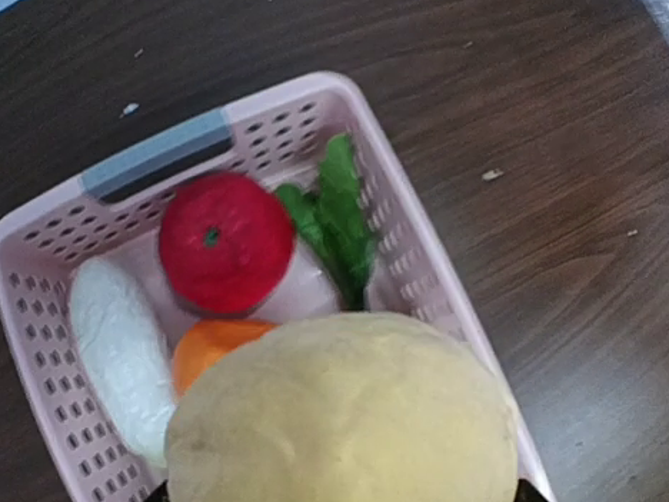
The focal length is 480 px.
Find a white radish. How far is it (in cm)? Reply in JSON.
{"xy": [120, 341], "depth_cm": 23.2}
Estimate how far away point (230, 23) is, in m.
0.32
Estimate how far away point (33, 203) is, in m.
0.21
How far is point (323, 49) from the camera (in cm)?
32.4
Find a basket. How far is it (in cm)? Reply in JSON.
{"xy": [269, 136], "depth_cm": 25.1}
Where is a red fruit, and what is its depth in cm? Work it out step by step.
Position in the image: (225, 243)
Edge pixels: (190, 302), (258, 185)
Span in pixels = sqrt((258 - 190)**2 + (302 - 185)**2) = 135 px
Physical span ~ 7.0 cm
Depth = focal length * physical span / span in pixels = 480 * 7.0 / 135 = 24.9 cm
